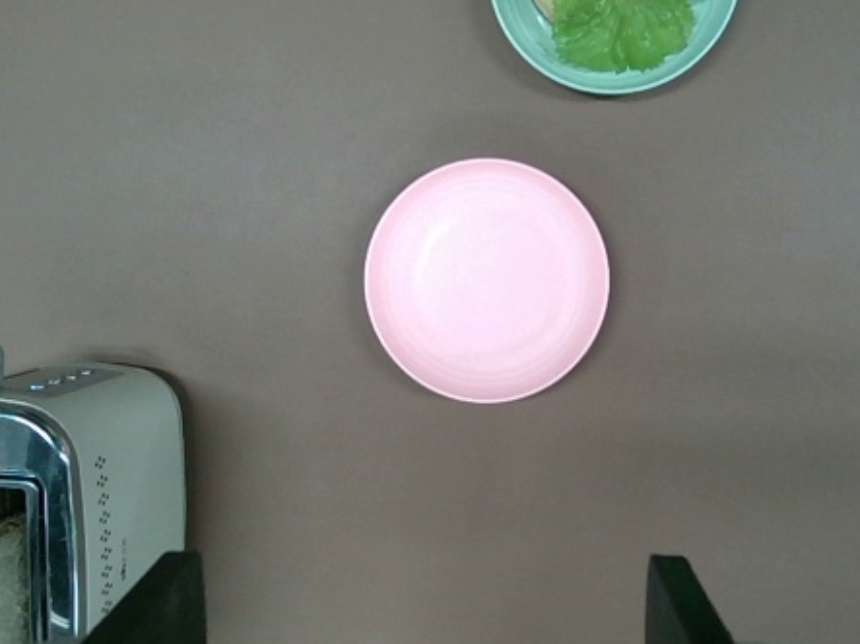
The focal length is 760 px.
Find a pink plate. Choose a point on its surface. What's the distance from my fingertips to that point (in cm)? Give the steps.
Where the fingertips would meet: at (424, 601), depth ≈ 16.4 cm
Pink plate: at (486, 258), depth ≈ 63.2 cm
Forward = object depth − fingertip depth = 63.2 − 16.4 = 46.8 cm
Right of the fingertips ≈ 2.2 cm
Down from the fingertips ≈ -11.1 cm
Total distance = √(forward² + right² + down²) = √(46.8² + 2.2² + (-11.1)²) = 48.1 cm
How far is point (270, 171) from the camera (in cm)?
63.9
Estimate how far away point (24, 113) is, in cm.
64.6
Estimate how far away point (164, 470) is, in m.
0.612
